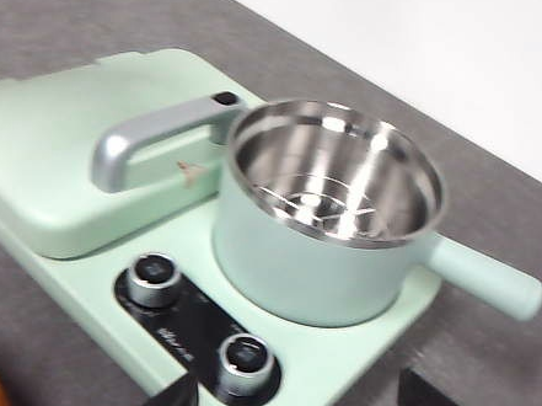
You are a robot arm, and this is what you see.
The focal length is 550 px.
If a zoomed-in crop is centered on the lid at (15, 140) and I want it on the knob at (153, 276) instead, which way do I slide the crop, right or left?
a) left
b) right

b)

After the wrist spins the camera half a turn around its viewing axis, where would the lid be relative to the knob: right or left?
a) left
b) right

b)

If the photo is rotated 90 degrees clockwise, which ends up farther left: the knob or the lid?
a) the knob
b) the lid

a)

